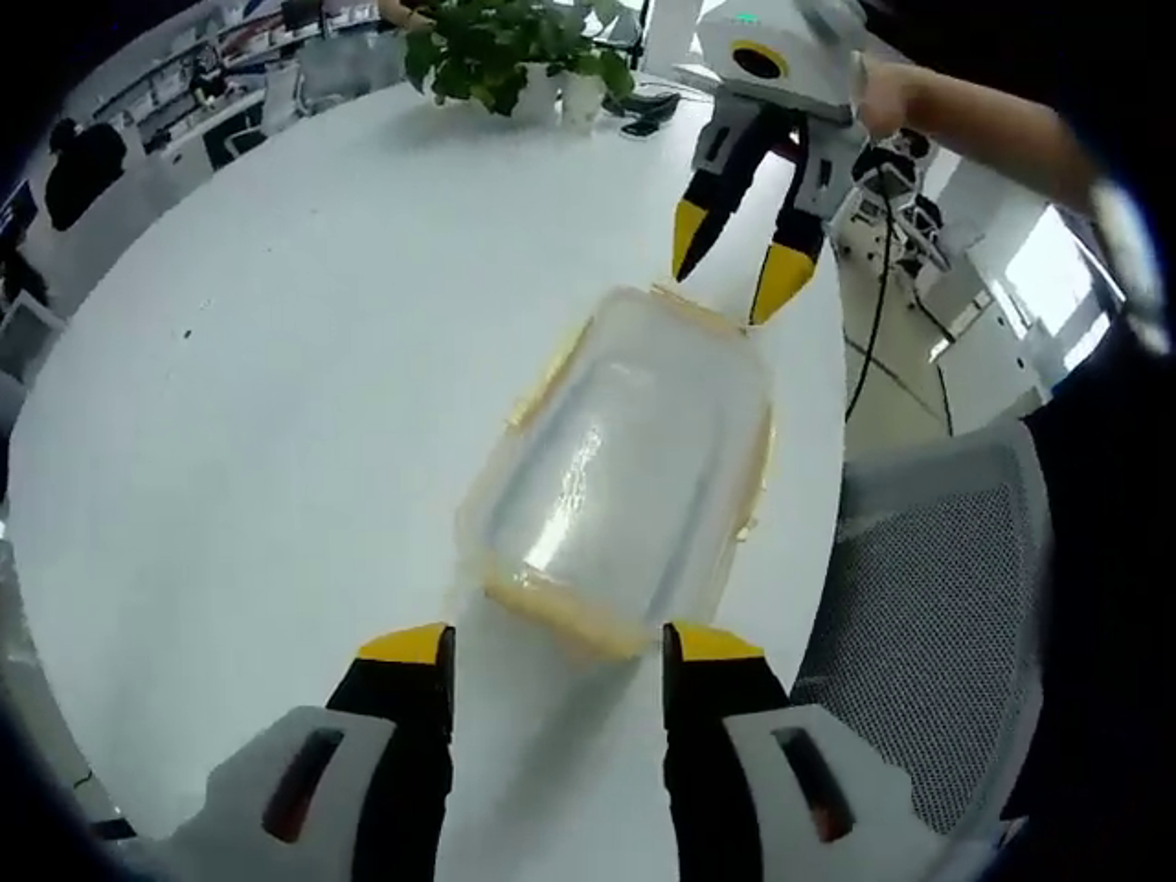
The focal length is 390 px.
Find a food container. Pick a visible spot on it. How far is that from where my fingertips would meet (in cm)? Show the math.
Where the fingertips would meet: at (570, 594), depth ≈ 12.4 cm
Food container: at (601, 519), depth ≈ 22.0 cm
Ahead = object depth - fingertip depth = 22.0 - 12.4 = 9.6 cm
Right of the fingertips ≈ 1.6 cm
Down from the fingertips ≈ -0.8 cm
Straight-line distance = sqrt(ahead^2 + right^2 + down^2) = sqrt(9.6^2 + 1.6^2 + (-0.8)^2) = 9.8 cm
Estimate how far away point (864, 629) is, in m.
0.202
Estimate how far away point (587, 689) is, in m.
0.176
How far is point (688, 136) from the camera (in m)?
0.568
